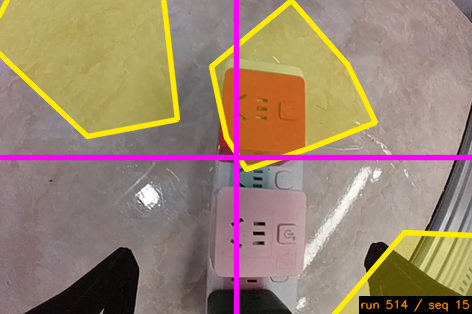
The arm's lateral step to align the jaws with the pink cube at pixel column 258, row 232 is 0.006 m right.
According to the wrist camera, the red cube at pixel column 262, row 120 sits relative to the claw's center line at 0.009 m up.
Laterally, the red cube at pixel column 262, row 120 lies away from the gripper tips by 0.009 m right.
